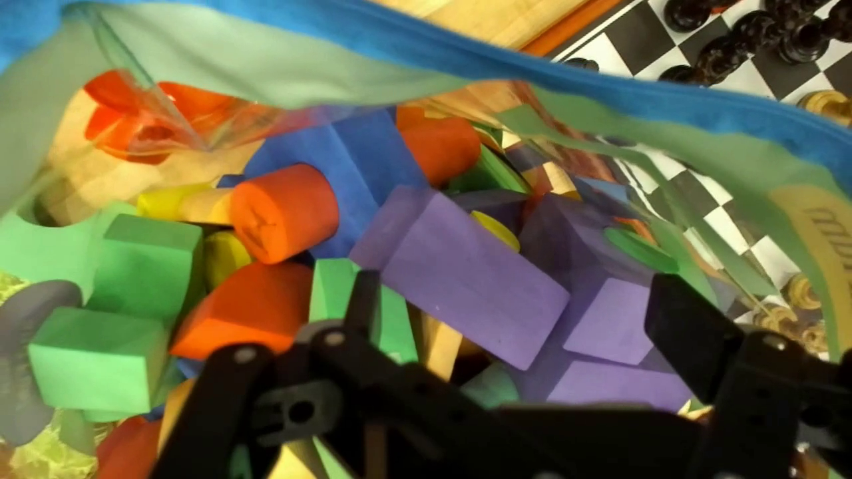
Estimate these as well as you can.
Query: Is the orange block at (285, 215) narrower than a width of 26 mm?
A) Yes
B) No
Result: B
Query: If the purple block at (442, 260) stays put, which way does the green block at (96, 350) go to reach it, right or left?
A) left
B) right
Result: B
Query: For reaching the orange block at (285, 215), does the green block at (96, 350) go up or down in the picture?
A) up
B) down
Result: A
Query: Looking at the gripper camera image, is the purple block at (442, 260) wider than 63 mm?
A) Yes
B) No
Result: B
Query: Does the orange block at (285, 215) appear to the left or to the right of the purple block at (442, 260) in the frame?
A) right
B) left
Result: B
